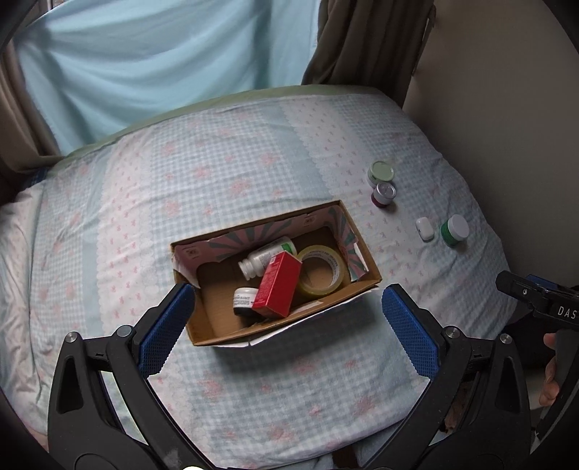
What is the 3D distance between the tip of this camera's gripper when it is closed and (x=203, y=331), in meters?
0.28

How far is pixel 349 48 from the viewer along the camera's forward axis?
2.082ft

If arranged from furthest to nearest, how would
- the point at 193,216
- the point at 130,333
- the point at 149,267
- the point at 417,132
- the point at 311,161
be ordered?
the point at 417,132, the point at 311,161, the point at 193,216, the point at 149,267, the point at 130,333

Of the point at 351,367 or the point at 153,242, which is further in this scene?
the point at 153,242

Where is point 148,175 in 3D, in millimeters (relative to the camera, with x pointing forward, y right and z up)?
(510, -384, 124)

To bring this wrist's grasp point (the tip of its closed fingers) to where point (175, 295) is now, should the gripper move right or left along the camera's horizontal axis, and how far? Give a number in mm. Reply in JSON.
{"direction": "left", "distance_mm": 56}

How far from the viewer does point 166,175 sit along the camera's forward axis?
0.51m

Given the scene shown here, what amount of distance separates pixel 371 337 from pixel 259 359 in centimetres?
22.0

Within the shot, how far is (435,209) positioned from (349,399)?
1.716 feet

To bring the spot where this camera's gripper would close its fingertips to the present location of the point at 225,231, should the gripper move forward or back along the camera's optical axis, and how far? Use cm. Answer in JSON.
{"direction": "forward", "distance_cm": 23.0}

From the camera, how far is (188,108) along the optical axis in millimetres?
642

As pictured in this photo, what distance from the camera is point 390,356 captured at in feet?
1.16

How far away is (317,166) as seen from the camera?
55.8 cm

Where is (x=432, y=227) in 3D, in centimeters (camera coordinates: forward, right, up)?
(50.7, 37.6, -1.5)

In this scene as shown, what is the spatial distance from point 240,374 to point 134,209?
451mm

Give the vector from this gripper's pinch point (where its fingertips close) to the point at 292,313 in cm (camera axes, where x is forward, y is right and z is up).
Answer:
(20.2, 0.4, -11.1)

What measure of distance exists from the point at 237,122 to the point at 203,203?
0.29 meters

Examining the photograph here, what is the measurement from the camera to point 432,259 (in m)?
0.46

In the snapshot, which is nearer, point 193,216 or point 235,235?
point 235,235

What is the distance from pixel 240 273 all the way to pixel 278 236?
4.09 inches

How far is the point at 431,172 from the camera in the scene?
592 millimetres

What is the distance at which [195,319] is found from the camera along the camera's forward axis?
1.028 ft

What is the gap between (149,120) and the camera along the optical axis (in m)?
0.61

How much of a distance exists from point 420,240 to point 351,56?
723 millimetres

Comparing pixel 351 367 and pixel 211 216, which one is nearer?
pixel 351 367

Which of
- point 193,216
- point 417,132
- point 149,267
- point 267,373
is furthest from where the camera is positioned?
point 417,132

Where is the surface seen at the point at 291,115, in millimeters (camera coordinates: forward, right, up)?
(644, 3, 331)
